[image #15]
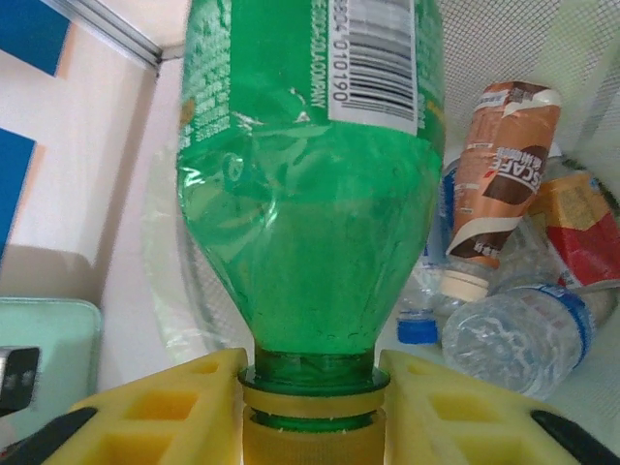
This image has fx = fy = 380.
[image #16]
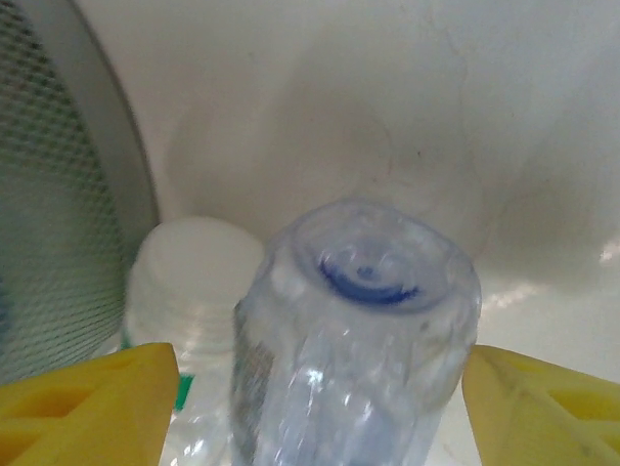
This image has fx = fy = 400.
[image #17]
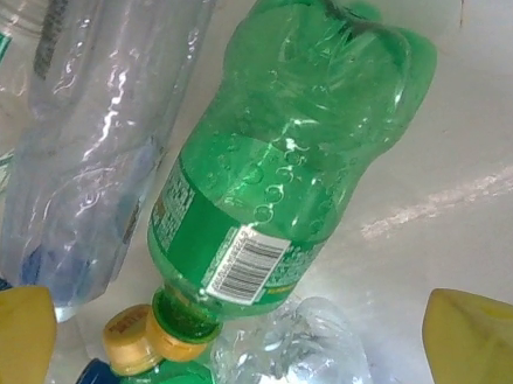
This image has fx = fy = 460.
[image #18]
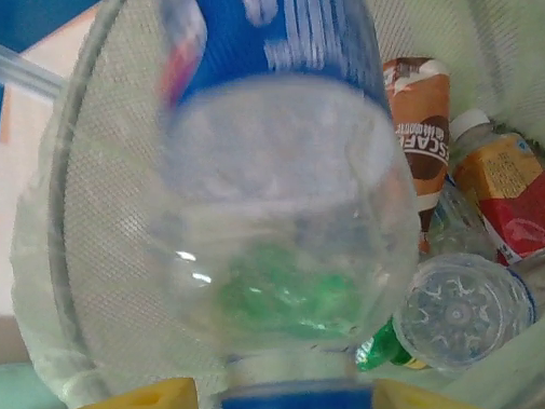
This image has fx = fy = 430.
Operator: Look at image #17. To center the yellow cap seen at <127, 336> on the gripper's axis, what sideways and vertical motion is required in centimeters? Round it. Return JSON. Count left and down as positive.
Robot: {"left_cm": 5, "down_cm": 10}
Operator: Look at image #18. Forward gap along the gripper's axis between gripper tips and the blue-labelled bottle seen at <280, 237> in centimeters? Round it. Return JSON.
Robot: {"result_cm": 1}
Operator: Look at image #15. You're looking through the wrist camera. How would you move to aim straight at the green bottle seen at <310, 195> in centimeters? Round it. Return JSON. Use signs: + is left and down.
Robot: {"left_cm": 0, "down_cm": -5}
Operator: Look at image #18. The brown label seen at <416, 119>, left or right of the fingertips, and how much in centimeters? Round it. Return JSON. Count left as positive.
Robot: {"left_cm": -9}
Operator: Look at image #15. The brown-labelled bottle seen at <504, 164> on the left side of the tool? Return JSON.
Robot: {"result": false}
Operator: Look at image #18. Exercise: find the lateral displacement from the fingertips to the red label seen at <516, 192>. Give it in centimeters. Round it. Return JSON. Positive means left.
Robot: {"left_cm": -17}
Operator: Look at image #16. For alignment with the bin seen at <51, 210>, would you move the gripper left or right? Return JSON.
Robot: {"result": "left"}
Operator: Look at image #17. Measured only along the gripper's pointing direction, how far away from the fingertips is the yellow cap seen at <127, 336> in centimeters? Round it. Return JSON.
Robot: {"result_cm": 8}
